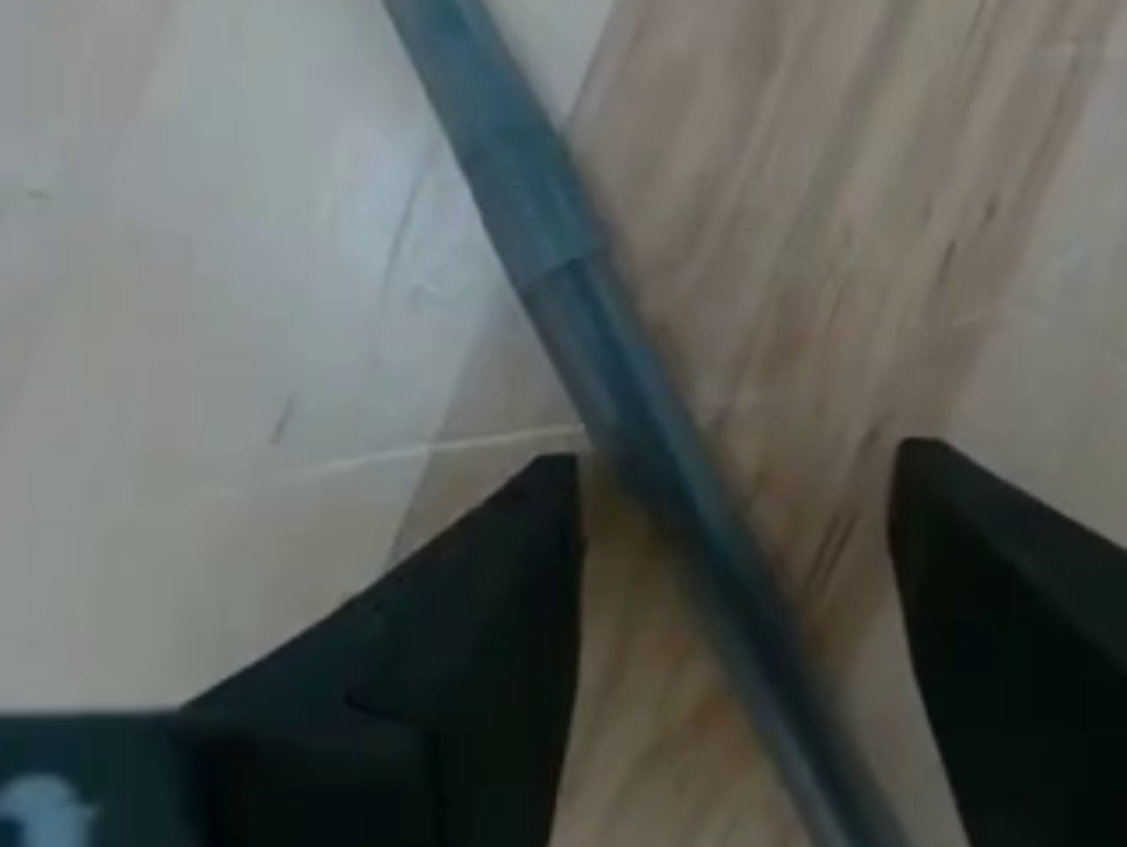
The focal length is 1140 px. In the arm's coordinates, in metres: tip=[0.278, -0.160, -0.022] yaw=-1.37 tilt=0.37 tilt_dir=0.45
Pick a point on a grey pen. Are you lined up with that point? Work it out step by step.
Grey pen: at (544, 225)
Where the gripper would land: (753, 507)
Error right in the image ≈ -0.017 m
Error up in the image ≈ 0.026 m
Image right, in the arm's axes = (cos(yaw), sin(yaw)) = (cos(-1.37), sin(-1.37)) = (0.199, -0.980)
Image up, in the arm's axes = (-sin(yaw), cos(yaw)) = (0.980, 0.199)
Move = error right × image right + error up × image up = -0.017 × (0.199, -0.980) + 0.026 × (0.980, 0.199) = (0.022, 0.022) m
New position = tip + move = (0.278, -0.160) + (0.022, 0.022) = (0.300, -0.138) m
Distance to move = √(0.022² + 0.022²) = 0.031 m
Lined up (within 0.02 m)? 0.031 ≥ 0.02, so no
